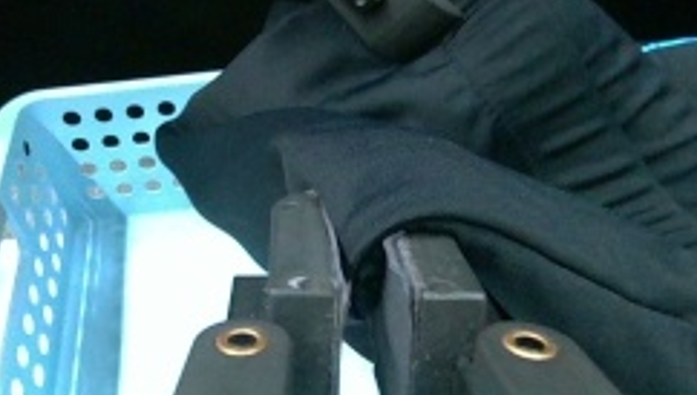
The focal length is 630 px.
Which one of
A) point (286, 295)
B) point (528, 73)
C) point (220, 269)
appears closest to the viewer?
point (286, 295)

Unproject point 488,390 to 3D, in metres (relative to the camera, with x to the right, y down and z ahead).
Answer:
(0.014, 0.020, 0.066)

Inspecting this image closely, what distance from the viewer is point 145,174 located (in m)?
0.321

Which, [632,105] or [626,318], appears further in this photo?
[632,105]

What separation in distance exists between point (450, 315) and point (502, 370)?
0.010 meters

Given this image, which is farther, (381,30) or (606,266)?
(381,30)

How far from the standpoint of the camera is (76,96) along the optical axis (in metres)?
0.281

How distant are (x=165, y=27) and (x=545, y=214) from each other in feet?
2.983

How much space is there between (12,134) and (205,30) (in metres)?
0.700

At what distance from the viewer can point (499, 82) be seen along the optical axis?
159 mm

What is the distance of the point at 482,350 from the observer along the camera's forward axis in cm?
6.9

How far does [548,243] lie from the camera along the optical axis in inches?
3.76

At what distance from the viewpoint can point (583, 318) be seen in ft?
0.305

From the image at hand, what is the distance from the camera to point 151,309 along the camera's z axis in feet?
0.981

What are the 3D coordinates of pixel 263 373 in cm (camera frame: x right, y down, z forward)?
(-0.9, 1.8, 6.3)

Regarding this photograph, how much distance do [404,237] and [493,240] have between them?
0.015 metres

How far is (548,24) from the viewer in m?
0.158

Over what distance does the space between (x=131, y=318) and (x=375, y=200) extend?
23.7 centimetres

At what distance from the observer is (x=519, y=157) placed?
0.529 feet

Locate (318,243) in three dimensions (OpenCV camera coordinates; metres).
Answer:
(-0.004, 0.006, 0.087)

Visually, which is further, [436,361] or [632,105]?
[632,105]

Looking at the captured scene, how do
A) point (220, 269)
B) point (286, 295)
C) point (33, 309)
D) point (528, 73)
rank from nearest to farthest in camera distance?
point (286, 295) → point (528, 73) → point (33, 309) → point (220, 269)
